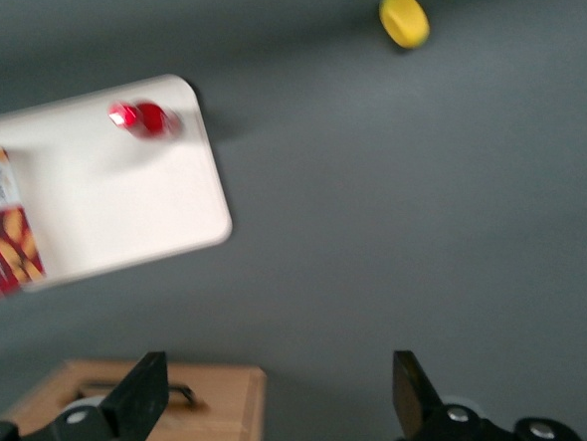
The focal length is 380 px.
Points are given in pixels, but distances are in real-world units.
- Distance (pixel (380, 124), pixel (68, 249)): 55 cm
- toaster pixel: Not in frame
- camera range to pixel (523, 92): 63 cm
